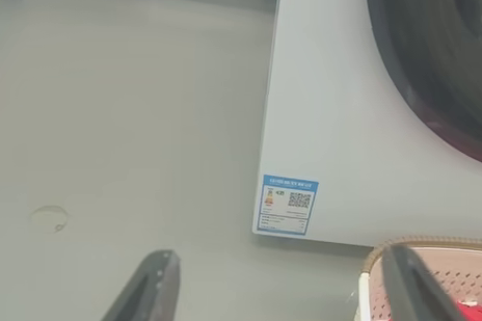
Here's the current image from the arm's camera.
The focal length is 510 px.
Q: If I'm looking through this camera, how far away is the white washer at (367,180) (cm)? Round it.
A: 61 cm
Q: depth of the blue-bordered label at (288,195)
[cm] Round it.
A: 64 cm
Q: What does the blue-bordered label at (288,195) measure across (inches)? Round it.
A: 3 in
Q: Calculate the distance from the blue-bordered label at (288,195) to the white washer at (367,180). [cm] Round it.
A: 10 cm
